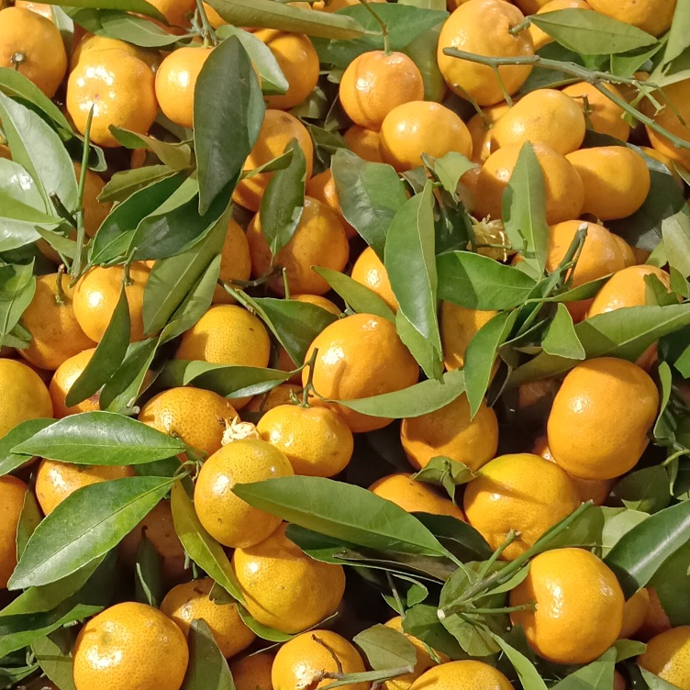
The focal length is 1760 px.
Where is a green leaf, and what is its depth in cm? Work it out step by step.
Location: (345, 517)
Endpoints: (244, 483), (447, 550)
Span in the image = √((447 - 244)² + (550 - 483)²) = 214 px
Actual span ≈ 7.7 cm
Distance = focal length · actual span / span in the image = 1760 · 7.7 / 214 = 63.3 cm
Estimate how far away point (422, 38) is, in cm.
81.4
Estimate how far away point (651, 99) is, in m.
0.817
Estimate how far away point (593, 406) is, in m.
0.665
